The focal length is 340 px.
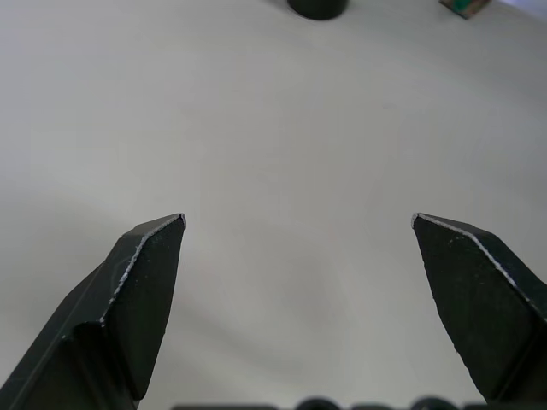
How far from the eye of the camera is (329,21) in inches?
9.60

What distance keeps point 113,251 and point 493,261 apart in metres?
0.08

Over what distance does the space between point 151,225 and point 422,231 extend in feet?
0.24

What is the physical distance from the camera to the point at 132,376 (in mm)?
64

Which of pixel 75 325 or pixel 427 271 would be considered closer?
pixel 75 325

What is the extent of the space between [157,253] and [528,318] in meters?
0.07

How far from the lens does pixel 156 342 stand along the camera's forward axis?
76 millimetres

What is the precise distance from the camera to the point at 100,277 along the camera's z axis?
2.50 inches

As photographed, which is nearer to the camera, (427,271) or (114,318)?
(114,318)

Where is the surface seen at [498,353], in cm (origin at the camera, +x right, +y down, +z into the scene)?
(4.4, 2.9, 6.5)

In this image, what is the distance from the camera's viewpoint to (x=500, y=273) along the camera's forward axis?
0.06m

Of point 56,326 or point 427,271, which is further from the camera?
point 427,271

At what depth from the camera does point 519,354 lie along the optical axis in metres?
0.06

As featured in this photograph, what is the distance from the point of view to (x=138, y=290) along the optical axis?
67mm

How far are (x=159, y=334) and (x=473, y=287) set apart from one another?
0.07m

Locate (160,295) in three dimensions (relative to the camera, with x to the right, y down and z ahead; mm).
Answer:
(-26, 21, 78)

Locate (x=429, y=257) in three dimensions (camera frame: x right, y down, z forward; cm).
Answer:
(4.3, 1.5, 9.2)

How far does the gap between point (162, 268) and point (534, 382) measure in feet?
0.25

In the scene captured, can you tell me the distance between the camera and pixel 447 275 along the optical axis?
0.270ft

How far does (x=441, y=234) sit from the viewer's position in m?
0.09
